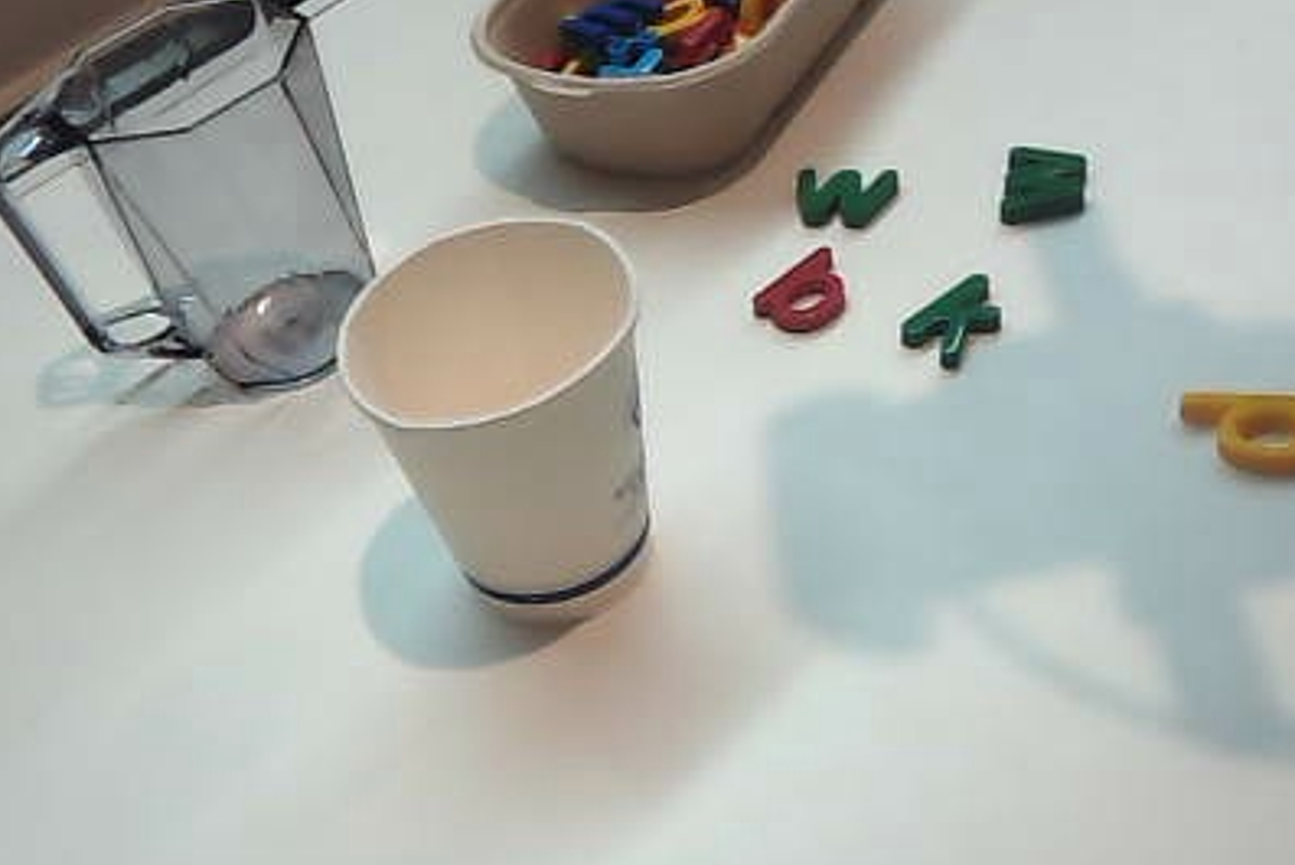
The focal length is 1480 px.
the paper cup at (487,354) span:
9.8 centimeters
